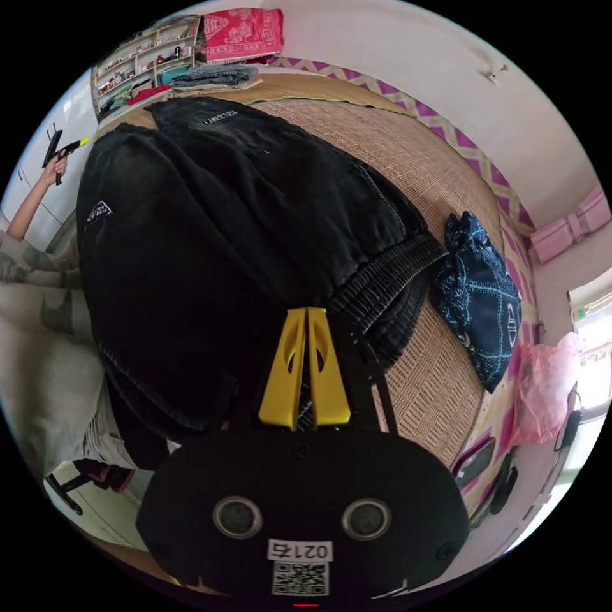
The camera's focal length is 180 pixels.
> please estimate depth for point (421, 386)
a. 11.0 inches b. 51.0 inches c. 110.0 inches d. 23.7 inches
a
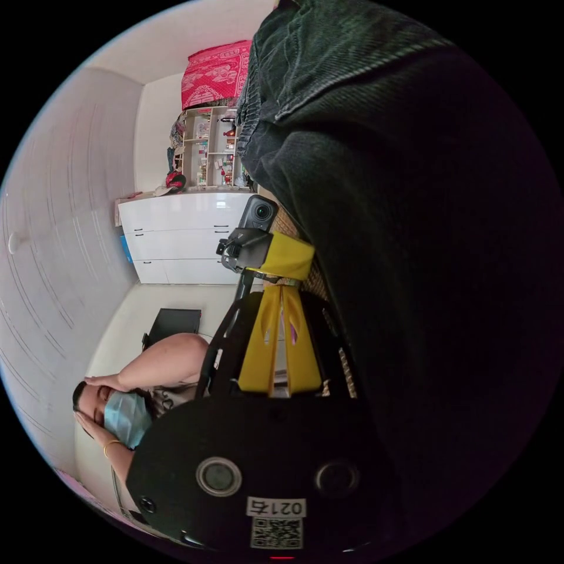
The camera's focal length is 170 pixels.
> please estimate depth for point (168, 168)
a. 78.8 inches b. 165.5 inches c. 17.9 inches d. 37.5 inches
a
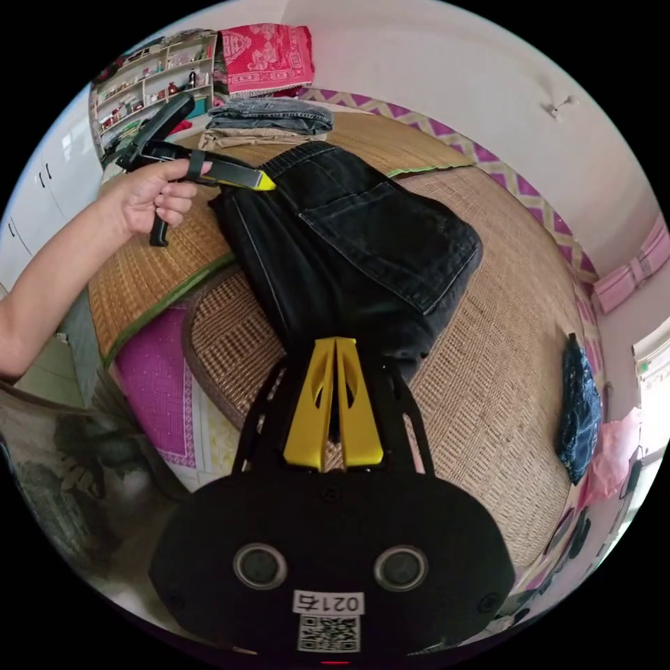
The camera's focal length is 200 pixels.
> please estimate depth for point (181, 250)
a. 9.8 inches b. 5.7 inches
a
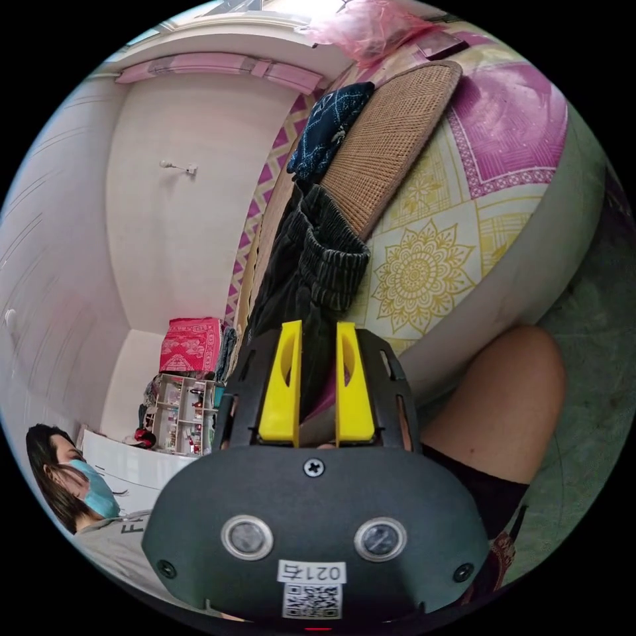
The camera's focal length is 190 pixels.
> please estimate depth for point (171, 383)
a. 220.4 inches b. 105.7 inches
b
